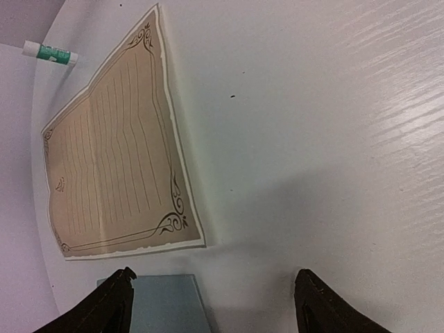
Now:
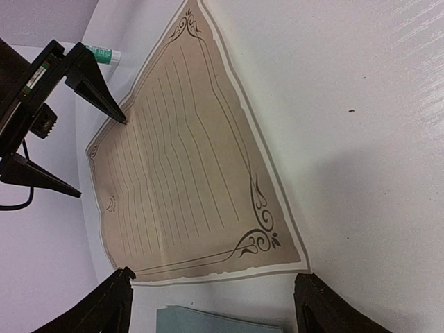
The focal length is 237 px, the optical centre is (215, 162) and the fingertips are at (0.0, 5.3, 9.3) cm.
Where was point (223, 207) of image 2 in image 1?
[150, 194]
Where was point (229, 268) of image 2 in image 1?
[152, 243]
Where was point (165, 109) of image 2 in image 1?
[115, 107]
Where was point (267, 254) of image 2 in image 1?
[179, 233]
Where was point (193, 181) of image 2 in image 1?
[130, 171]
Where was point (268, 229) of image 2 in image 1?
[180, 213]
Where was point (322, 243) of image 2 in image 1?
[216, 225]
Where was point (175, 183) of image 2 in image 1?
[117, 171]
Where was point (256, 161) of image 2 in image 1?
[175, 160]
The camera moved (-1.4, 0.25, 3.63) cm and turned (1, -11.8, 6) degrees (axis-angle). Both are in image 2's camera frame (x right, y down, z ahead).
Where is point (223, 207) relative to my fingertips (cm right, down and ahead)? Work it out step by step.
In image 1: (150, 194)
Lens distortion: too large to triangulate
Estimated depth ≈ 13.3 cm
Right of the camera = (x − centre x) × depth / focal length = (223 − 215) × 13.3 / 237 = 0.4 cm
Down from the camera = (y − centre y) × depth / focal length = (207 − 162) × 13.3 / 237 = 2.5 cm
Offset = (right, down, depth) − fingertips = (0.4, 2.5, 13.3) − (0.0, 5.3, 9.3) = (0.4, -2.8, 4.0) cm
Between the fingers? no
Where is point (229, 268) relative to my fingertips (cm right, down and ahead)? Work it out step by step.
In image 1: (152, 243)
Lens distortion: small
With the camera's turn undone = (152, 243) rotated by (-1, 11.8, -6) degrees = (211, 249)
Shift in y = 249 − 268 = -19 px
Pixels from centre = 249 − 162 = 87 px
Depth = (focal length × move down − pixels from centre × move ahead) / shift = (237 × 0.25 − 87 × 3.63) / (-19) = (59.25 − 315.81) / (-19) = -256.56 / (-19) = 13.5 cm
Right of the camera ≈ 0.9 cm
Down from the camera ≈ 6.4 cm
Offset = (right, down, depth) − fingertips = (0.9, 6.4, 13.5) − (0.0, 5.3, 9.3) = (0.9, 1.1, 4.2) cm
Between the fingers? no
